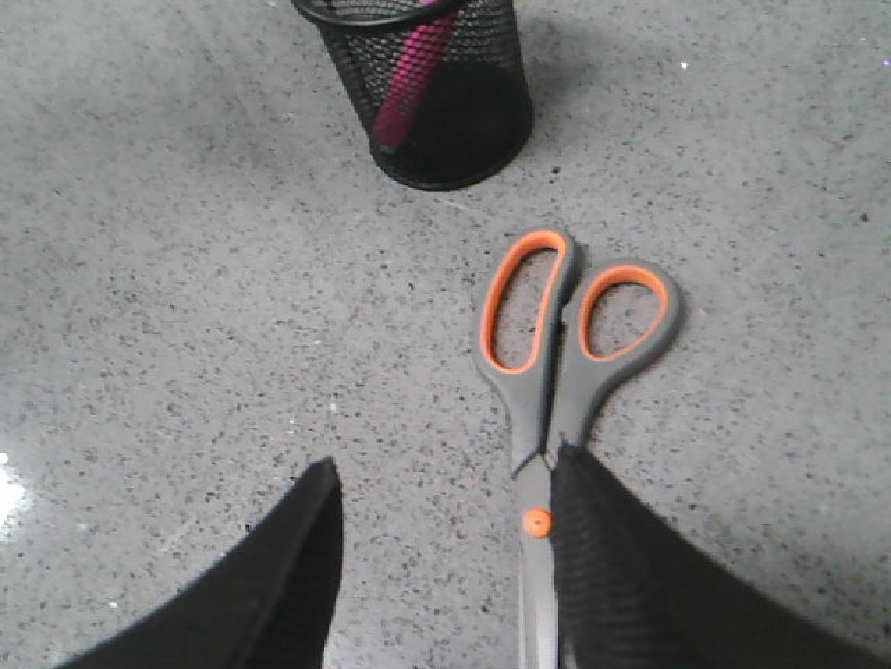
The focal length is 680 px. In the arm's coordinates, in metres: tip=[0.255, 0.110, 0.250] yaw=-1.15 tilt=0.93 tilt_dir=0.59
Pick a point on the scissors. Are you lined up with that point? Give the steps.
Scissors: pixel (554, 393)
Going straight down, the gripper lands at: (546, 618)
Error right in the image: about 0.012 m
Error up in the image: about 0.076 m
Image right, in the arm's axes = (cos(yaw), sin(yaw)) = (cos(-1.15), sin(-1.15)) = (0.408, -0.913)
Image up, in the arm's axes = (-sin(yaw), cos(yaw)) = (0.913, 0.408)
Move = error right * image right + error up * image up = 0.012 * (0.408, -0.913) + 0.076 * (0.913, 0.408) = (0.074, 0.020) m
New position = tip + move = (0.255, 0.110) + (0.074, 0.020) = (0.329, 0.130) m
Length of the move = sqrt(0.074^2 + 0.020^2) = 0.077 m
Lined up (within 0.02 m)? 0.077 >= 0.02, so no
